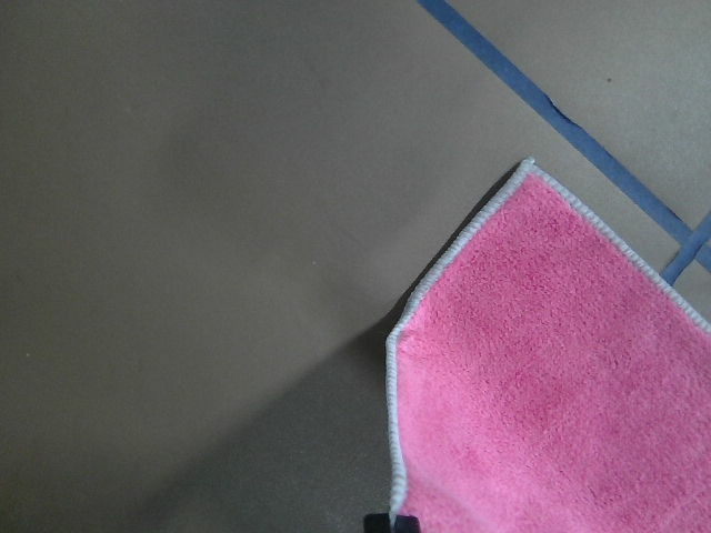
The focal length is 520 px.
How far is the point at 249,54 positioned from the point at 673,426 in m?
0.288

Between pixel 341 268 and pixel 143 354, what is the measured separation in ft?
0.339

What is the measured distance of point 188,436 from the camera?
0.822 feet

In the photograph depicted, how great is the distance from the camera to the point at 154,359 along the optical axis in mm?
248

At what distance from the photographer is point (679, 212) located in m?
0.272

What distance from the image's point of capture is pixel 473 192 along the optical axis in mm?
261

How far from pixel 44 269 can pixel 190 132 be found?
0.093 metres

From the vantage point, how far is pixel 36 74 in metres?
0.239

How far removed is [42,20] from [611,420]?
34.1 centimetres

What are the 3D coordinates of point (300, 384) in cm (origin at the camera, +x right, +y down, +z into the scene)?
(-2.7, 5.7, 25.5)

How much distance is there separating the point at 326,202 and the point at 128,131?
3.88 inches

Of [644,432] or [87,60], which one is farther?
[644,432]

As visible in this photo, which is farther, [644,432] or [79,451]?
[644,432]

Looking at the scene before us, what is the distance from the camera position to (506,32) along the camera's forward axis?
10.22 inches

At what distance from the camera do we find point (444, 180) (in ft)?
0.850

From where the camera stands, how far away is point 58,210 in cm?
24.1

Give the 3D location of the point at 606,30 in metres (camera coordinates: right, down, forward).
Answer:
(0.128, -0.123, 0.265)

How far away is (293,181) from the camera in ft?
0.826

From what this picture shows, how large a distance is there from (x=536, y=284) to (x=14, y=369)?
255 millimetres

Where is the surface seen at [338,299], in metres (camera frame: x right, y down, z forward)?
(-0.009, 0.015, 0.256)
